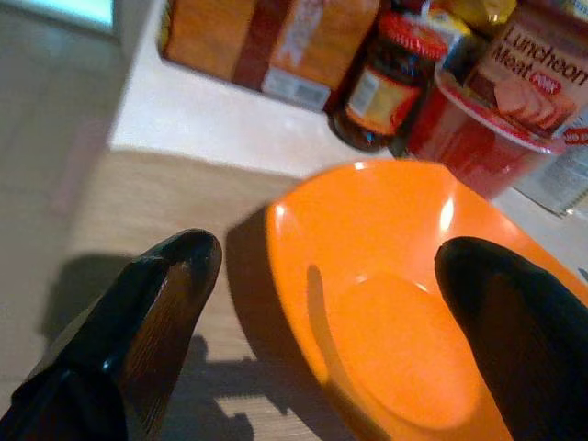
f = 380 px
**Question:** Based on this photo, what's the distance between the spot at (537, 359) and the bowl at (396, 303)?
A) 167 mm
B) 329 mm
C) 43 mm
D) 84 mm
**Answer:** A

**Question:** Find the real distance, not the image one, between the spot at (524, 339) and the spot at (523, 18).
A) 189 mm
B) 318 mm
**Answer:** B

**Question:** Which is closest to the camera between the spot at (523, 18) and the bowl at (396, 303)?
A) the bowl at (396, 303)
B) the spot at (523, 18)
**Answer:** A

**Question:** Is the spot at (537, 359) nearer to the camera than the spot at (272, 26), or the other way round?
A) the spot at (272, 26)
B) the spot at (537, 359)
**Answer:** B

**Question:** Compare the depth of the spot at (524, 339) and the spot at (370, 294). Which is farther?
A) the spot at (524, 339)
B) the spot at (370, 294)
**Answer:** B

**Question:** Estimate the true distance between the spot at (370, 294) and the spot at (538, 329).
A) 163 mm
B) 231 mm
**Answer:** A

**Question:** What's the as-the-crow-flies distance from the spot at (231, 329) to the spot at (272, 26)?
A) 445 mm
B) 239 mm
**Answer:** B

**Question:** The spot at (231, 329) and the spot at (538, 329): which one is nearer to the camera?
A) the spot at (231, 329)
B) the spot at (538, 329)
**Answer:** B

